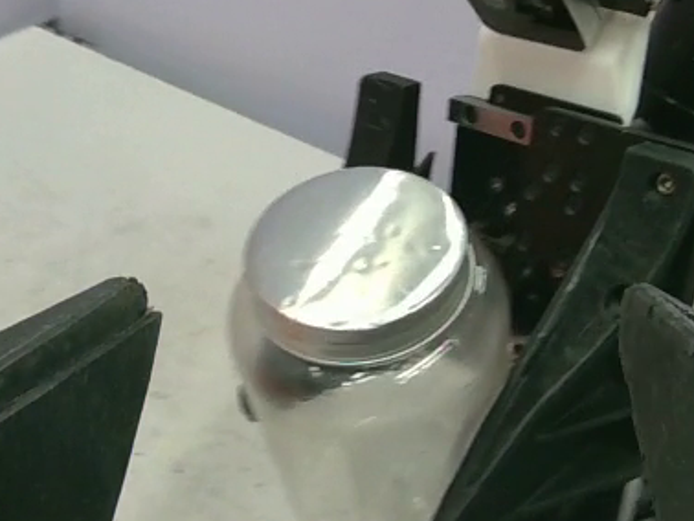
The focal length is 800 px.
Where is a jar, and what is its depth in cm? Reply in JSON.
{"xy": [371, 305], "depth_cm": 17.0}
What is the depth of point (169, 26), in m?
0.946
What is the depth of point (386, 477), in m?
0.196
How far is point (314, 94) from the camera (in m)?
0.907
